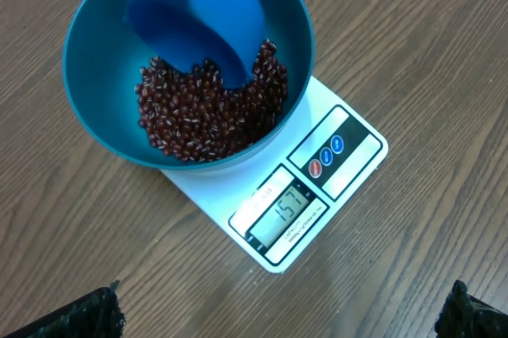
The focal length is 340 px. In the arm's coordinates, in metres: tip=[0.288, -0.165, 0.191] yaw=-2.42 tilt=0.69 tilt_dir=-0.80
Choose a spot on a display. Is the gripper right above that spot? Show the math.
Display: at (283, 211)
Spot straight below the gripper: (293, 280)
Error right in the image ≈ -0.008 m
Error up in the image ≈ 0.056 m
Image right, in the arm's axes = (cos(yaw), sin(yaw)) = (cos(-2.42), sin(-2.42)) = (-0.751, -0.661)
Image up, in the arm's axes = (-sin(yaw), cos(yaw)) = (0.661, -0.751)
Move = error right × image right + error up × image up = -0.008 × (-0.751, -0.661) + 0.056 × (0.661, -0.751) = (0.043, -0.037) m
Target = tip + move = (0.288, -0.165) + (0.043, -0.037) = (0.331, -0.202) m
Distance to move = √(0.043² + (-0.037)²) = 0.057 m
Lined up (within 0.02 m)? 0.057 ≥ 0.02, so no
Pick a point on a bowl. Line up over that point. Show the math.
Bowl: at (105, 52)
Spot straight below the gripper: (293, 280)
Error right in the image ≈ -0.142 m
Error up in the image ≈ 0.167 m
Image right, in the arm's axes = (cos(yaw), sin(yaw)) = (cos(-2.42), sin(-2.42)) = (-0.751, -0.661)
Image up, in the arm's axes = (-sin(yaw), cos(yaw)) = (0.661, -0.751)
Move = error right × image right + error up × image up = -0.142 × (-0.751, -0.661) + 0.167 × (0.661, -0.751) = (0.217, -0.032) m
Target = tip + move = (0.288, -0.165) + (0.217, -0.032) = (0.505, -0.197) m
Distance to move = √(0.217² + (-0.032)²) = 0.219 m
Lined up before moving (within 0.02 m)? 0.219 ≥ 0.02, so no
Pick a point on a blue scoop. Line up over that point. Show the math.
Blue scoop: at (194, 30)
Spot straight below the gripper: (293, 280)
Error right in the image ≈ -0.063 m
Error up in the image ≈ 0.160 m
Image right, in the arm's axes = (cos(yaw), sin(yaw)) = (cos(-2.42), sin(-2.42)) = (-0.751, -0.661)
Image up, in the arm's axes = (-sin(yaw), cos(yaw)) = (0.661, -0.751)
Move = error right × image right + error up × image up = -0.063 × (-0.751, -0.661) + 0.160 × (0.661, -0.751) = (0.153, -0.079) m
Target = tip + move = (0.288, -0.165) + (0.153, -0.079) = (0.441, -0.244) m
Distance to move = √(0.153² + (-0.079)²) = 0.172 m
Lined up before moving (within 0.02 m)? 0.172 ≥ 0.02, so no
